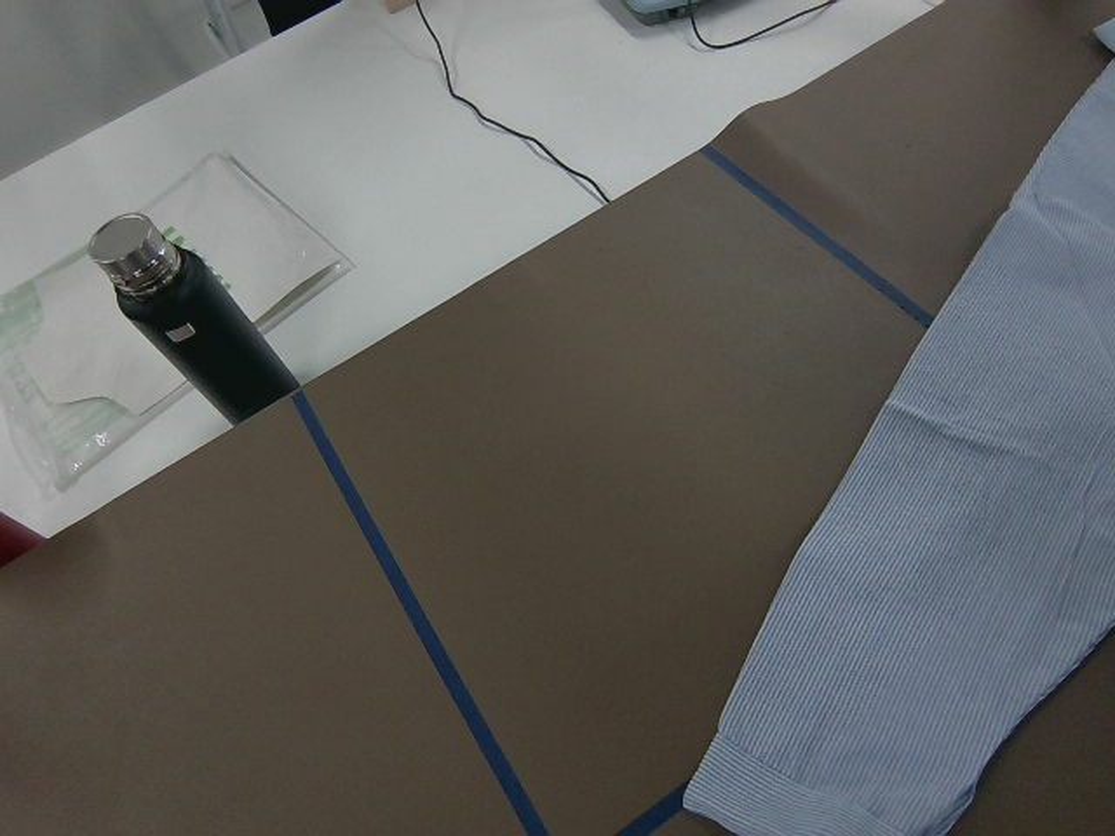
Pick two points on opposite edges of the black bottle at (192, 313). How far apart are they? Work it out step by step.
Actual size ≈ 6.7 cm
Edge pixels: (157, 348), (221, 286)
Apparent size = √((221 - 157)² + (348 - 286)²) = 89 px
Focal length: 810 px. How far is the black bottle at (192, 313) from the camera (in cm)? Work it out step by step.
Distance = focal length × actual size / apparent size = 810 × 6.7 / 89 = 61.0 cm
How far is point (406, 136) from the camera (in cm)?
94.5
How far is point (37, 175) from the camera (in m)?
1.028
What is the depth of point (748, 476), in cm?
53.0
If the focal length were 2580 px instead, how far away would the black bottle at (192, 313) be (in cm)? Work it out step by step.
Distance = focal length × actual size / apparent size = 2580 × 6.7 / 89 = 194.2 cm
